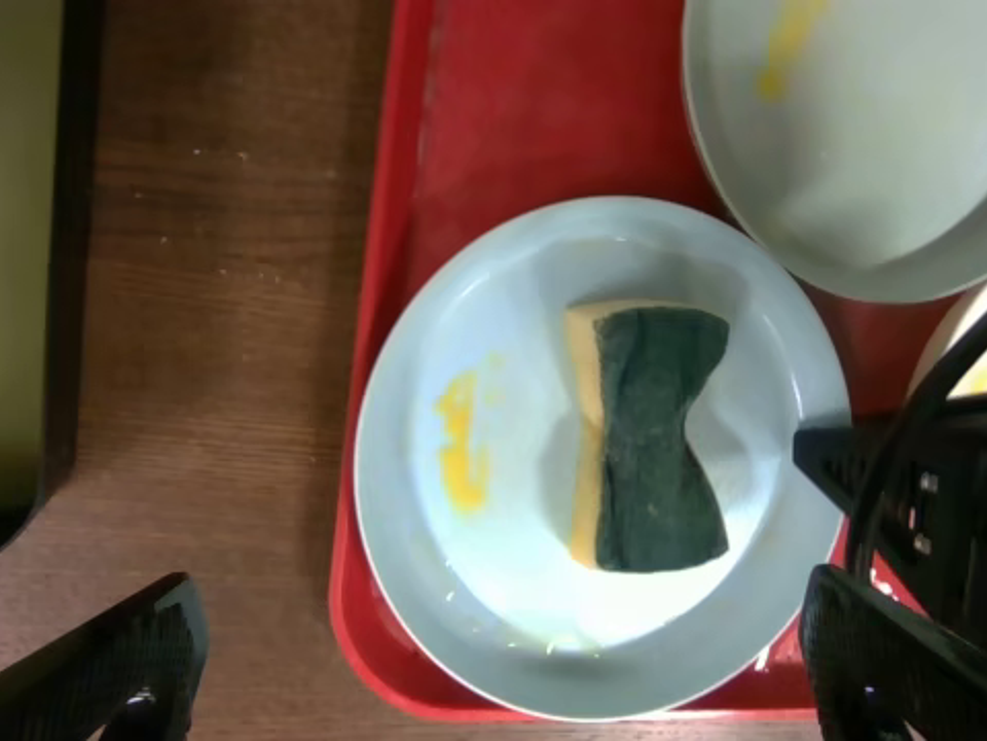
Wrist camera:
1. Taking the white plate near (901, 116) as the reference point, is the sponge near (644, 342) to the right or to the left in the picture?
left
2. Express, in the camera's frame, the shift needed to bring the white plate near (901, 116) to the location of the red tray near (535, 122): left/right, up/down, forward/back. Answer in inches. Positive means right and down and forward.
-6.0, 0.5, -1.1
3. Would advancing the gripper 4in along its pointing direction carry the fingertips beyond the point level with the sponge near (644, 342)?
No
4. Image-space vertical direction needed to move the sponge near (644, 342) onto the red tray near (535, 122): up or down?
up
